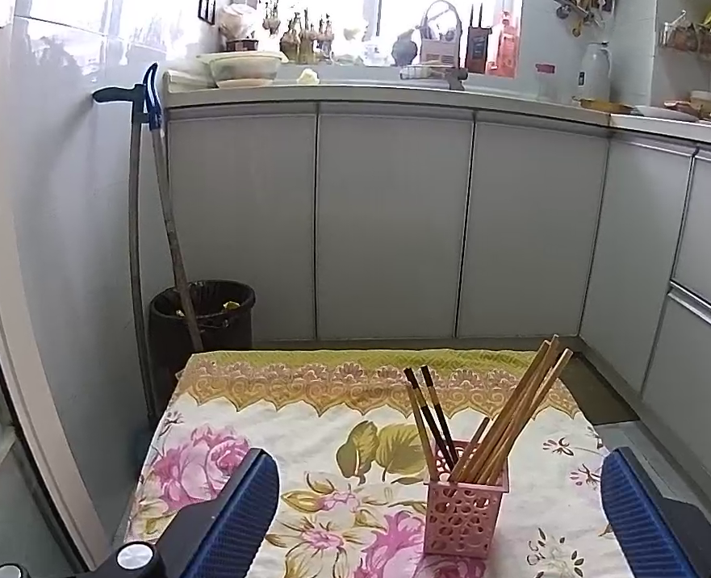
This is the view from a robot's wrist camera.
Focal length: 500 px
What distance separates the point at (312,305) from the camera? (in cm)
Roughly 136.8 centimeters.
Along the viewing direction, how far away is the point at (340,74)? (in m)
Roughly 1.678 meters.
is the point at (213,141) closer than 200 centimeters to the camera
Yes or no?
Yes.
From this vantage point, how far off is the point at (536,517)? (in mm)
Roughly 478 millimeters.
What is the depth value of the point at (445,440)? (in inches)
Roughly 18.4 inches.
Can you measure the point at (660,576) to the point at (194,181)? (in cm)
Roughly 130.5 centimeters.
